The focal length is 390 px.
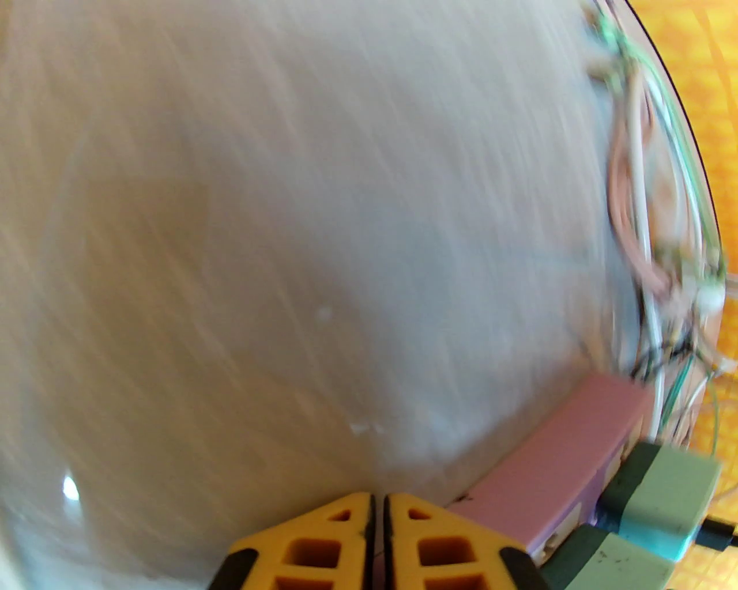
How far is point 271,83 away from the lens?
0.063 metres

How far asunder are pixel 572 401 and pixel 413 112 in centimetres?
12.1

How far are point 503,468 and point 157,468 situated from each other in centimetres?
10.4

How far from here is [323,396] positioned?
81mm

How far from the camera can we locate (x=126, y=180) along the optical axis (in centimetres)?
5.4

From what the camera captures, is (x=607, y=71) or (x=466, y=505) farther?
(x=607, y=71)

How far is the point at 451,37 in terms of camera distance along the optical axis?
0.269ft

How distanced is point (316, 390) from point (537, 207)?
84 mm

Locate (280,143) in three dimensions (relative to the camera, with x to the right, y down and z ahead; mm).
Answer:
(-17, -31, 67)

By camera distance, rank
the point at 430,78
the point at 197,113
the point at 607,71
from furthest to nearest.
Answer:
the point at 607,71, the point at 430,78, the point at 197,113

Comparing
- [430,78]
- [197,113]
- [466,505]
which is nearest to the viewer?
[197,113]

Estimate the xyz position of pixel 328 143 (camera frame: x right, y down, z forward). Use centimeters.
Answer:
(-0.8, -3.3, 7.2)

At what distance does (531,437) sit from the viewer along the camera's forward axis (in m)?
0.126

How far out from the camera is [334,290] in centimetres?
7.8

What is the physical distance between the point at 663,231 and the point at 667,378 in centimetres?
14.0

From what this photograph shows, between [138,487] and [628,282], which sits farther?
[628,282]

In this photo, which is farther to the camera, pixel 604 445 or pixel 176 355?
pixel 604 445

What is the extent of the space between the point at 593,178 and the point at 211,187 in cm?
13.5

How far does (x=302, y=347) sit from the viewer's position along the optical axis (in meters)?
0.077

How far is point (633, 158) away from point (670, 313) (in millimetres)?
74

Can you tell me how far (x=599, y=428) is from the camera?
118 mm

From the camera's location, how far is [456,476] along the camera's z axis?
0.361 ft

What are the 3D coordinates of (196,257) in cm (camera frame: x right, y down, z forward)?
(-3.0, -0.9, 6.3)
